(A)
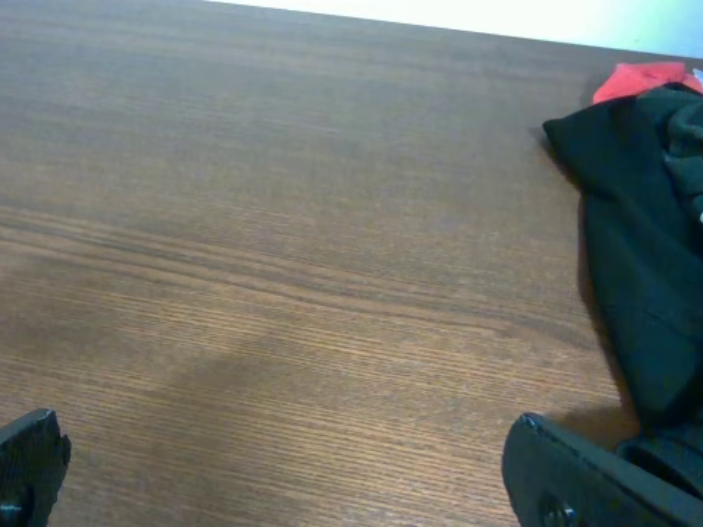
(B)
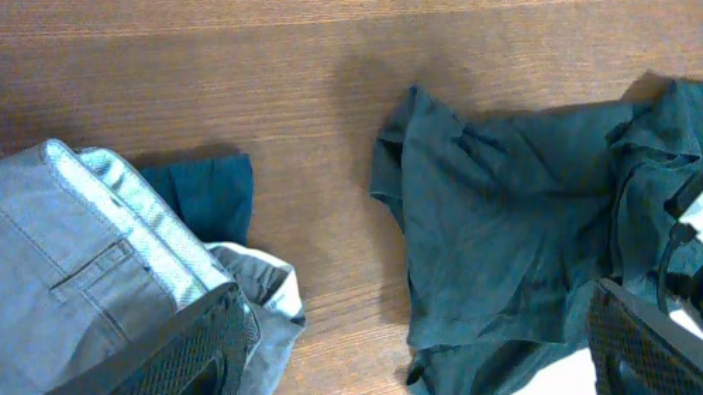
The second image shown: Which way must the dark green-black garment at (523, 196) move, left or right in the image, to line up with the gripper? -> left
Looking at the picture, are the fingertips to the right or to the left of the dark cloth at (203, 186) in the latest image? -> right
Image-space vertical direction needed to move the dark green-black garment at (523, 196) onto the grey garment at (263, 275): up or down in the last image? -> down
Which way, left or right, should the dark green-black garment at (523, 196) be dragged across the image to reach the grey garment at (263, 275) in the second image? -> left
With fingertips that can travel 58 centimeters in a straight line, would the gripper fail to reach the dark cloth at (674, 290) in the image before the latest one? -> no
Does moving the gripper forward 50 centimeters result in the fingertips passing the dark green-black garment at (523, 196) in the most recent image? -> yes
